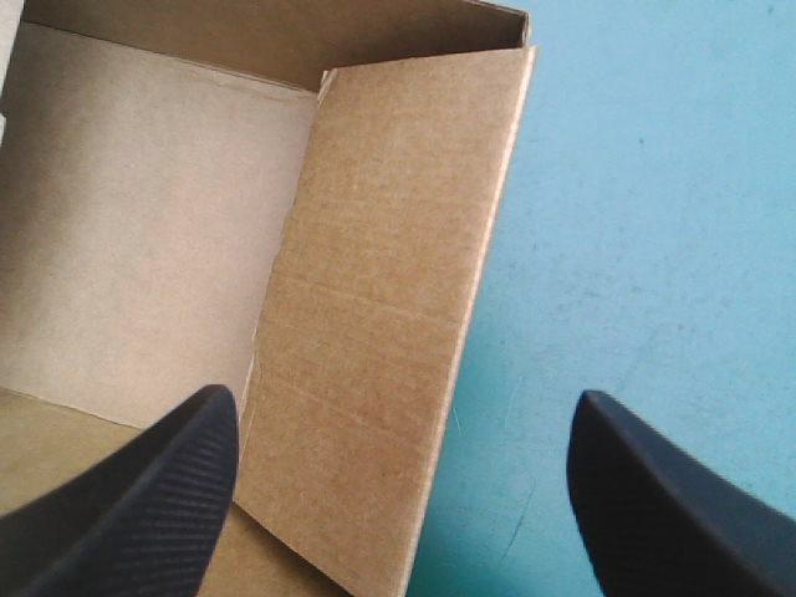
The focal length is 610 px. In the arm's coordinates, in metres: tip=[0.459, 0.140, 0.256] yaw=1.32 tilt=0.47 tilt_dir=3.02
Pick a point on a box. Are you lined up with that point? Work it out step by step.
Box: pixel (250, 187)
Going straight down, the gripper lands at: (421, 373)
Error right in the picture ≈ -0.085 m
Error up in the picture ≈ 0.089 m
Picture right, in the arm's axes = (cos(yaw), sin(yaw)) = (cos(1.32), sin(1.32)) = (0.248, 0.969)
Picture up, in the arm's axes = (-sin(yaw), cos(yaw)) = (-0.969, 0.248)
Move = error right × picture right + error up × picture up = -0.085 × (0.248, 0.969) + 0.089 × (-0.969, 0.248) = (-0.107, -0.060) m
New position = tip + move = (0.459, 0.140) + (-0.107, -0.060) = (0.352, 0.080) m
Length of the move = √((-0.107)² + (-0.060)²) = 0.123 m
Lined up (within 0.02 m)? 0.123 ≥ 0.02, so no
